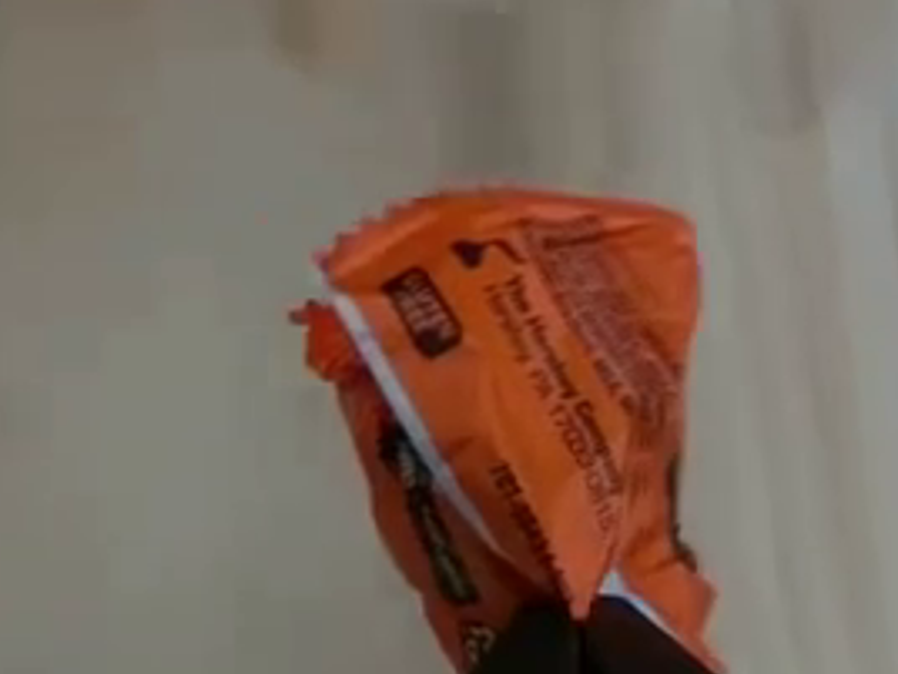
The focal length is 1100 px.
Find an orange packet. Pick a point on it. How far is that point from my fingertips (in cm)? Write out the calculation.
Where the fingertips would meet: pixel (544, 643), depth ≈ 10.9 cm
Orange packet: pixel (500, 323), depth ≈ 10.6 cm
Forward = object depth − fingertip depth = 10.6 − 10.9 = -0.3 cm
Right of the fingertips ≈ -0.4 cm
Down from the fingertips ≈ -3.1 cm
Total distance = √(forward² + right² + down²) = √((-0.3)² + (-0.4)² + (-3.1)²) = 3.1 cm
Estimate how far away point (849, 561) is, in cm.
28.7
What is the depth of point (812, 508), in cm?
28.7
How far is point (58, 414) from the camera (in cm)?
23.6
